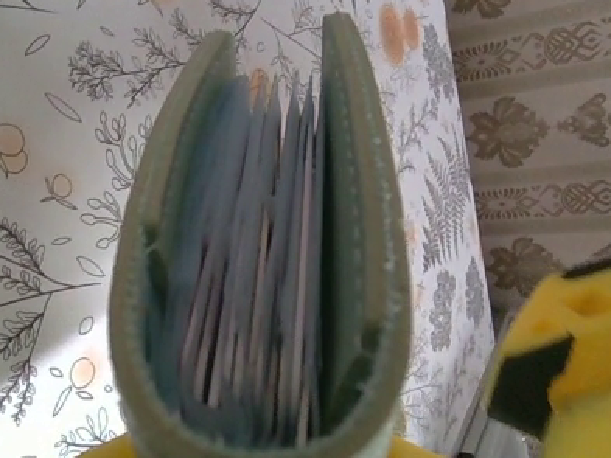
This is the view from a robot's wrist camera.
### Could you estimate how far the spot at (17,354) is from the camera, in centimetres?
15.3 centimetres

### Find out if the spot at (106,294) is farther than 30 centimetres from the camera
No

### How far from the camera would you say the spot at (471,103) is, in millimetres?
592 millimetres

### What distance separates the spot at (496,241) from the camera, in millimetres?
622 millimetres

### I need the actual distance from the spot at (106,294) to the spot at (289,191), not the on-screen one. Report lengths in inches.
5.0 inches

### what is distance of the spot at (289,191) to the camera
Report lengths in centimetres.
7.0 centimetres

